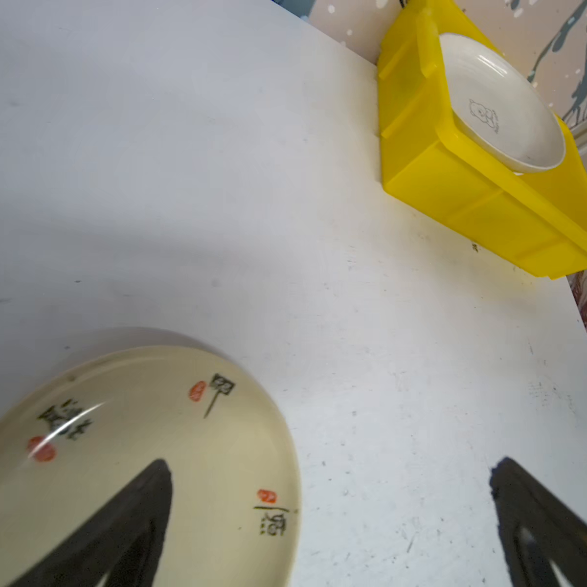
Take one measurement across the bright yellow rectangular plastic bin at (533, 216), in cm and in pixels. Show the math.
Physical span: about 39.7 cm
Edge pixels: (381, 52), (576, 271)
Span in the image = sqrt((576 - 381)^2 + (271 - 52)^2) = 293 px
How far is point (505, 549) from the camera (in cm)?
8.8
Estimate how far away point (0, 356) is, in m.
0.15
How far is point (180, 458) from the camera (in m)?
0.18
